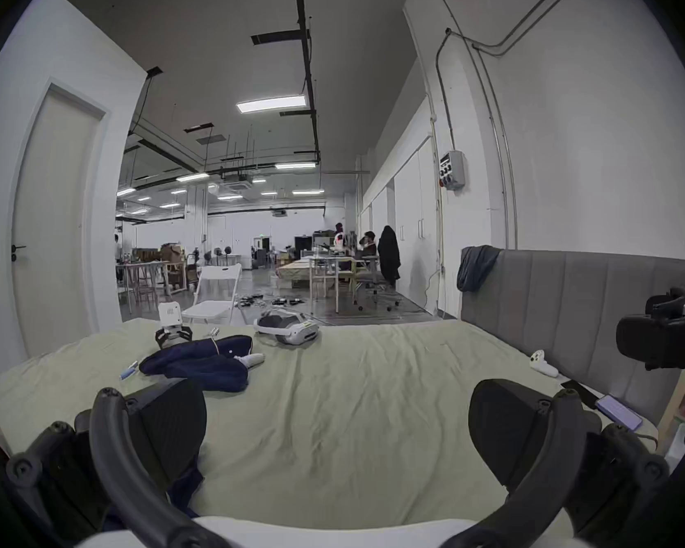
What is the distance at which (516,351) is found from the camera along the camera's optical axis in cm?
68.7

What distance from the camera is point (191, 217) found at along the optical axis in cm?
586.8

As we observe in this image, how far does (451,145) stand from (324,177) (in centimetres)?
485.3

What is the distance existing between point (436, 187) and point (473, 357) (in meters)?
2.45

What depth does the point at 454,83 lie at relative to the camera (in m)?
1.75

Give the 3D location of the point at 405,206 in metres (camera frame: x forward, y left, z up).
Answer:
(3.860, -1.093, 1.175)

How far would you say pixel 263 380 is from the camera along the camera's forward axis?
0.60 metres

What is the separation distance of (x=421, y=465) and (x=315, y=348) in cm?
59.2

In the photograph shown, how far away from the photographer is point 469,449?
1.044ft

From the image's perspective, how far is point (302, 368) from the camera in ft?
2.25

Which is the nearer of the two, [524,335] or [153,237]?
[524,335]

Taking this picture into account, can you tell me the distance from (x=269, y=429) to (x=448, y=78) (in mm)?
3179

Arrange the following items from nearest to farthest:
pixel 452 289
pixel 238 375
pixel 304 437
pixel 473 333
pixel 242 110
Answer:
pixel 304 437
pixel 238 375
pixel 473 333
pixel 452 289
pixel 242 110

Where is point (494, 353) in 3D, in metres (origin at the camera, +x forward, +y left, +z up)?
(0.703, -0.555, -0.288)

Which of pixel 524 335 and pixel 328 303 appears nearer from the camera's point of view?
pixel 524 335

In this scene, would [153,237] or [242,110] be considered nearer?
[242,110]

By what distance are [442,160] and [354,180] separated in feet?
15.36

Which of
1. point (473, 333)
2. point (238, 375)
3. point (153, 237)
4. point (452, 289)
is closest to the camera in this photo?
point (238, 375)

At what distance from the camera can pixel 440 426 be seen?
0.40 m

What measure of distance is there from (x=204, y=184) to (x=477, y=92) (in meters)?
7.01

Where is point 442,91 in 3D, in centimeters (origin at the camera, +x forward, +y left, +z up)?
(201.4, -118.7, 213.5)

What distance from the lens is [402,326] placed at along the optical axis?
43.38 inches

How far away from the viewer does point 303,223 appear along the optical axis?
6246 millimetres
